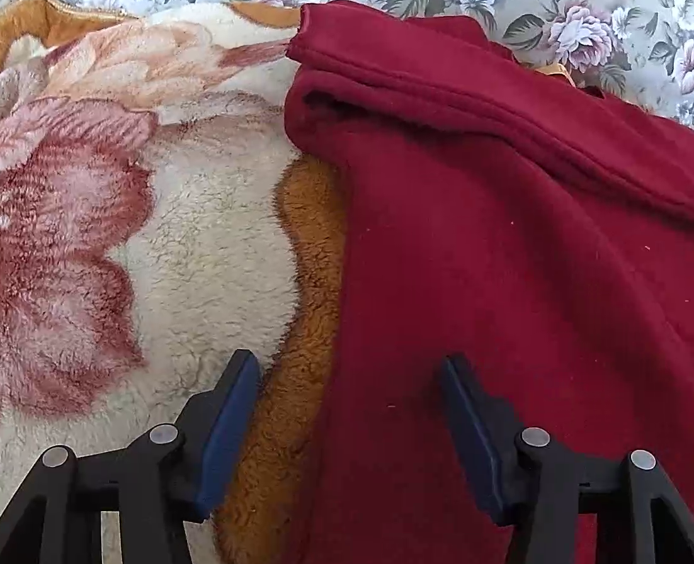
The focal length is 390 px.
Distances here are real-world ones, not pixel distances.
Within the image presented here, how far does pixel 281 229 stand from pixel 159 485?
109 mm

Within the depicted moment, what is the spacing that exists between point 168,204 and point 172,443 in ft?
0.360

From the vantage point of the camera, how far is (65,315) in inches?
4.50

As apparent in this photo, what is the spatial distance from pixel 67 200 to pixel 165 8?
0.294m

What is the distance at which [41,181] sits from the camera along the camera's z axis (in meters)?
0.144

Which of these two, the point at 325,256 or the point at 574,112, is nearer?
the point at 325,256

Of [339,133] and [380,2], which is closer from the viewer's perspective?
[339,133]

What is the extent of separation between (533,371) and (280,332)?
8.7cm

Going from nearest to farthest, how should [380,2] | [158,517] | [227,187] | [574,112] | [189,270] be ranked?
[158,517] < [189,270] < [227,187] < [574,112] < [380,2]

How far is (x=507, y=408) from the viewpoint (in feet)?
0.282

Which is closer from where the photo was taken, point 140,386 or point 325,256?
point 140,386

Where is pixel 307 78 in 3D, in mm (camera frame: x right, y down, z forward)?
(-18, -92, 158)

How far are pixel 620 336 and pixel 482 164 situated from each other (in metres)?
0.094

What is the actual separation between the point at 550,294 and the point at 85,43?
36.5 centimetres

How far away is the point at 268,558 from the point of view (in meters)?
0.091

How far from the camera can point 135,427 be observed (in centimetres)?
10.2

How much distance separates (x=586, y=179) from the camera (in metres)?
0.169

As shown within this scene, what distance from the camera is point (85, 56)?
0.220 metres

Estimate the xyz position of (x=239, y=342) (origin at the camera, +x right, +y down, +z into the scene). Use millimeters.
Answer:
(-35, 20, 123)

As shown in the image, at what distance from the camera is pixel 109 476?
6.3 centimetres

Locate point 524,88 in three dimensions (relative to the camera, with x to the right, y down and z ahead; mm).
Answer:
(103, -111, 188)

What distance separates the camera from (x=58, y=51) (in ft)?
0.691

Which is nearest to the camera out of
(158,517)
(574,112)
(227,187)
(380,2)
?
(158,517)
